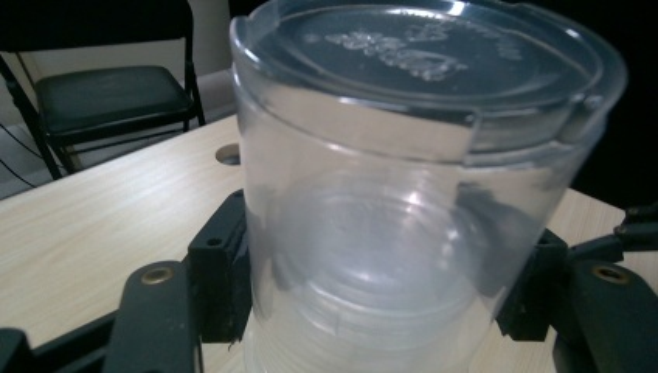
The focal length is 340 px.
Please tell me the depth of the spot at <98, 299> as seen from the camera. Reply in plain English.

From where the picture was taken, the spot at <98, 299> is about 253 mm away.

Is the spot at <623, 232> more remote from the camera than the spot at <22, 224>? Write 1 for yes and 0 for no.

0

Which of these two is further from the camera: the spot at <115, 52>, the spot at <517, 313>? Reply in plain English.

Checking the spot at <115, 52> against the spot at <517, 313>, the farther from the camera turns out to be the spot at <115, 52>.

Next, the distance between the spot at <22, 224> and the spot at <115, 52>. Reply in plain English.

Measured in 3D, the distance from the spot at <22, 224> to the spot at <115, 52> is 1189 mm.

between the spot at <114, 48> and the spot at <180, 100> which is further from camera
Reply in plain English.

Given the spot at <114, 48> and the spot at <180, 100>, the farther one from the lens is the spot at <114, 48>.

Work out how far the spot at <517, 313> is from the spot at <98, 299>. Reply in plain English.

Taking depth into account, the spot at <517, 313> and the spot at <98, 299> are 286 mm apart.

